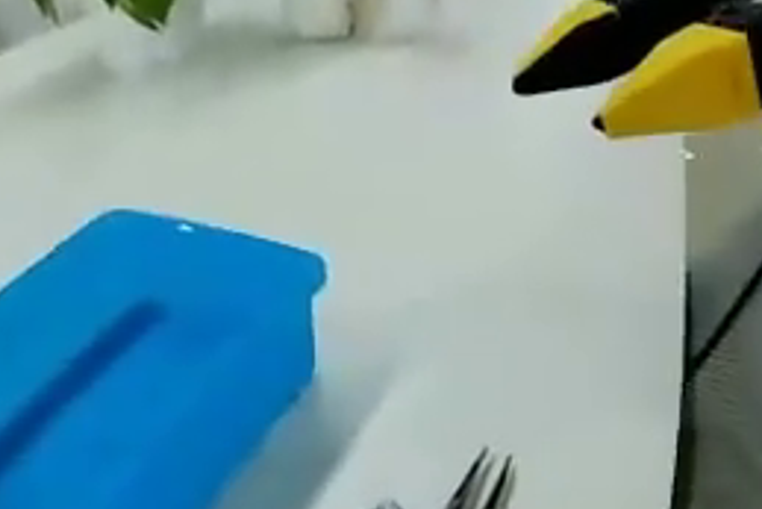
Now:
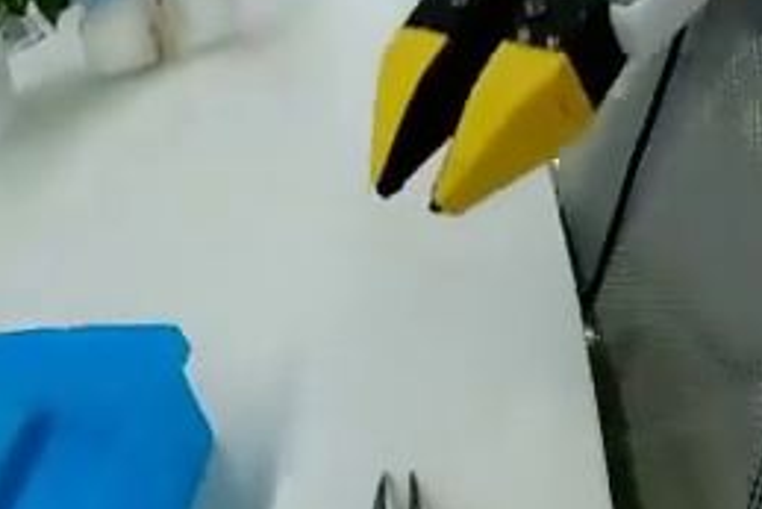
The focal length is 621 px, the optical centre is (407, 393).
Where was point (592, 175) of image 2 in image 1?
[727, 248]
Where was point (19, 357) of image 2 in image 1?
[154, 239]
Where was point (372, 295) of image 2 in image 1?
[498, 299]
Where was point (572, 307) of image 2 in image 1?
[677, 363]
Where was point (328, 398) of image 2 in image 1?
[432, 373]
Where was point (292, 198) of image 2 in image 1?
[446, 193]
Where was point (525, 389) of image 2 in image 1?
[614, 423]
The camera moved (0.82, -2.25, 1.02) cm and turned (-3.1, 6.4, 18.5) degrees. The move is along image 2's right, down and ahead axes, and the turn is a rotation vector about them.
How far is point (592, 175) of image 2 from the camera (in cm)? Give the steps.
In image 1: (727, 248)
Lens distortion: too large to triangulate
Depth ≈ 29.9 cm
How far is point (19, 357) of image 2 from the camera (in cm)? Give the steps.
In image 1: (154, 239)
Lens distortion: too large to triangulate
Depth ≈ 22.5 cm
